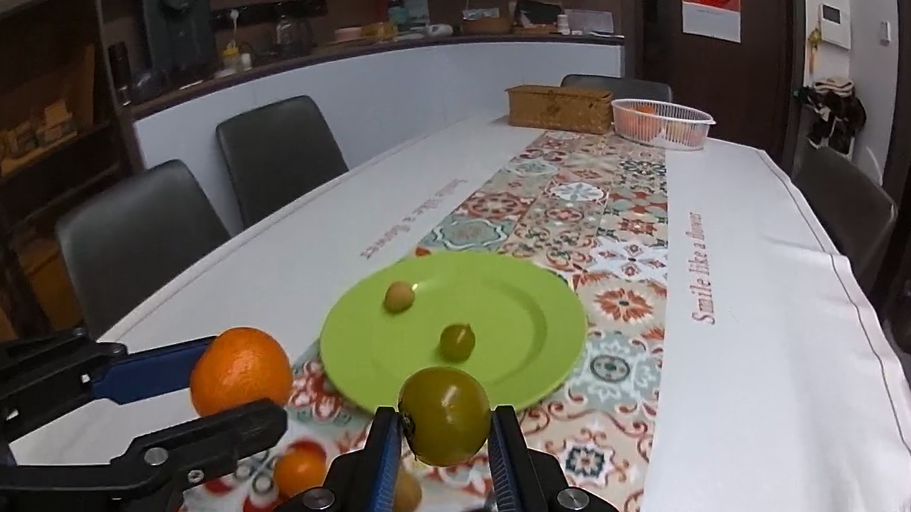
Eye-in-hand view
(1) To move the view from the smaller orange at (298,471) over to the olive-green tomato at (443,406), should the camera pan right or left?
[A] right [B] left
Solution: [A] right
(2) Suppose the smaller orange at (298,471) and the olive-green tomato at (443,406) were shifted, keeping their distances from the camera, so it looked straight through both. Which would be in front, the smaller orange at (298,471) or the olive-green tomato at (443,406)?
[A] the smaller orange [B] the olive-green tomato
Solution: [B] the olive-green tomato
(3) With two side-by-side cameras at this spot, which would have the bigger pixel offset between views: the olive-green tomato at (443,406) or the smaller orange at (298,471)?
[A] the olive-green tomato [B] the smaller orange
Solution: [A] the olive-green tomato
(4) If a tracker's offset is estimated x minus true x (rightward positive), and it put the estimate on the olive-green tomato at (443,406) when the truth was the smaller orange at (298,471), is the offset positive or negative?
[A] positive [B] negative
Solution: [A] positive
